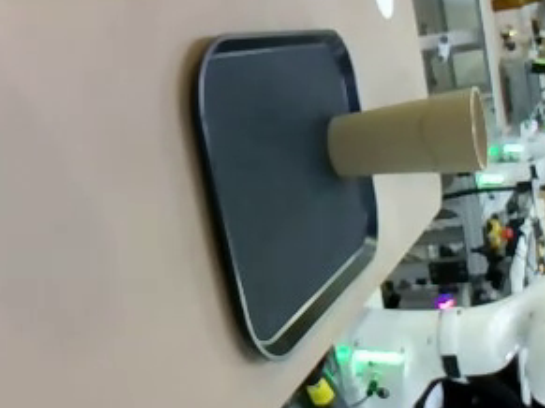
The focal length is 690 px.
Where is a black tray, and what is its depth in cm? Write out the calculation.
Position in the image: (294, 225)
Opposite edges: (263, 34), (313, 323)
Apparent size = sqrt((313 - 263)^2 + (323 - 34)^2) = 293 px
Real size: about 26.2 cm
Depth = focal length * real size / apparent size = 690 * 26.2 / 293 = 61.7 cm
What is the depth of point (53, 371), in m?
0.326
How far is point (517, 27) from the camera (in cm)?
253.7
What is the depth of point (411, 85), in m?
1.077
